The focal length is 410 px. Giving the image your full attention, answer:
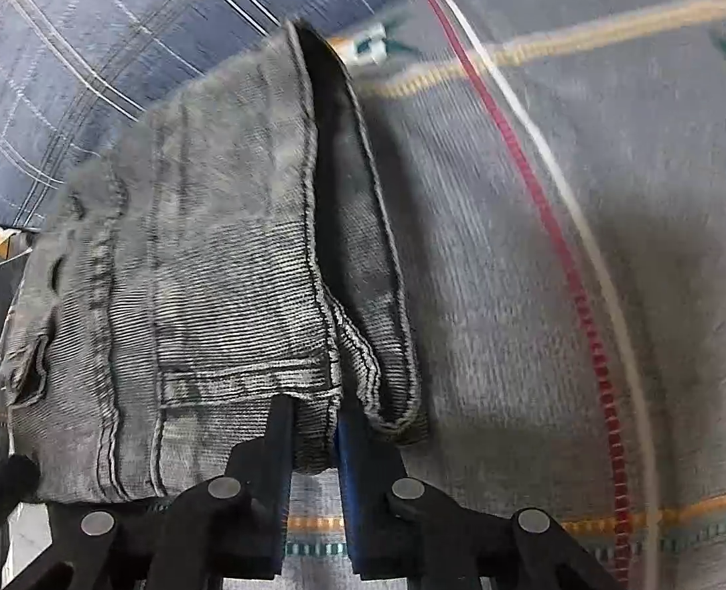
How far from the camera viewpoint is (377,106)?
0.20m

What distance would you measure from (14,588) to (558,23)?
0.30 metres

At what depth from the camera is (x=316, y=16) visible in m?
0.30

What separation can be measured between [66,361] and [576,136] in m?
0.24

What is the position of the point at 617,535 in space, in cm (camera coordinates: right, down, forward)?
(8.4, 7.4, 9.6)

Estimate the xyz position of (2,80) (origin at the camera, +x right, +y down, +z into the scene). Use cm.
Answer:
(-38.8, -24.6, 27.7)

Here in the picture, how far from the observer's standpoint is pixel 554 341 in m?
0.13

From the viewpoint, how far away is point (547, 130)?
154 millimetres

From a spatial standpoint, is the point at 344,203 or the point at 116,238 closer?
the point at 344,203

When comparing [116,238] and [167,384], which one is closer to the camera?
[167,384]

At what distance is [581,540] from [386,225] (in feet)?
0.40

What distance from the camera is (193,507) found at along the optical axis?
2.66 inches

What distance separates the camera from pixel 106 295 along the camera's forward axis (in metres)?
0.15

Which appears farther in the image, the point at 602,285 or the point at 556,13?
the point at 556,13

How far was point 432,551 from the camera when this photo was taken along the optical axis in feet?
0.21

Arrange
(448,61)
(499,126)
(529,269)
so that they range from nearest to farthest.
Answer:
(529,269)
(499,126)
(448,61)

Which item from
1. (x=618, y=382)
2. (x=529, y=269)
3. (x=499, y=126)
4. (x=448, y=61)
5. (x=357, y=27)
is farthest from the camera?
(x=357, y=27)

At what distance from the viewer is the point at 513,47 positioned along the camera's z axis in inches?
7.13

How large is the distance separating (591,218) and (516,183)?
1.31 inches

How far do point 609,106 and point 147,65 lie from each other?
0.38 meters

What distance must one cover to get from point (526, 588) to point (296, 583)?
0.11 meters

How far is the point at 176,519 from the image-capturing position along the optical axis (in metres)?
0.06

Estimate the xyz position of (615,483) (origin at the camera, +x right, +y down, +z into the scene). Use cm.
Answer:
(8.2, 5.8, 10.3)
